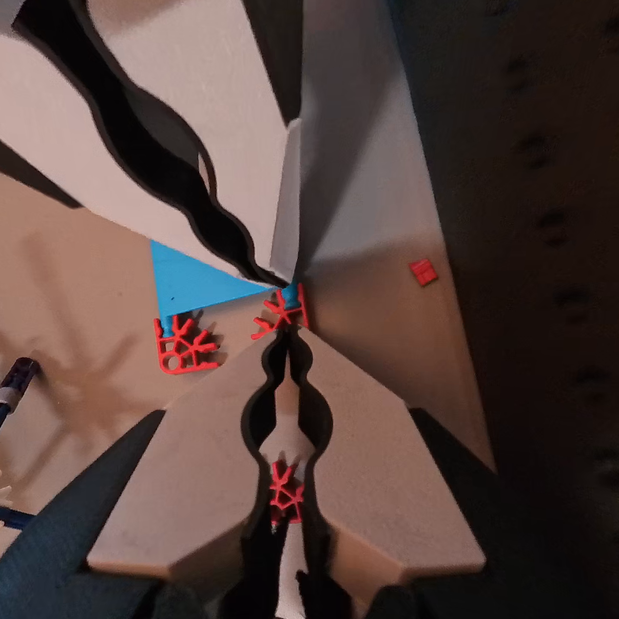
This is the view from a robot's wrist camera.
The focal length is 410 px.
Input: If you measured from the camera, would the dark perforated board @ [597, 308] or the tan table @ [54, 287] be closer?
a: the dark perforated board b: the tan table
Output: a
Input: What's the distance from my viewpoint to point [84, 305]?
a: 191 mm b: 606 mm c: 281 mm d: 412 mm
Output: a
Input: What's the length of the vector from the tan table @ [54, 287] to the dark perforated board @ [597, 308]?
a: 445 mm b: 216 mm
Output: b
Input: Based on this photo, what's the distance between point [84, 305] and point [537, 294]?
a: 123 mm b: 183 mm
Output: b
Input: Taking depth into account, what's the distance between point [318, 75] and point [495, 394]?
a: 48 mm b: 79 mm c: 129 mm d: 212 mm
Output: c
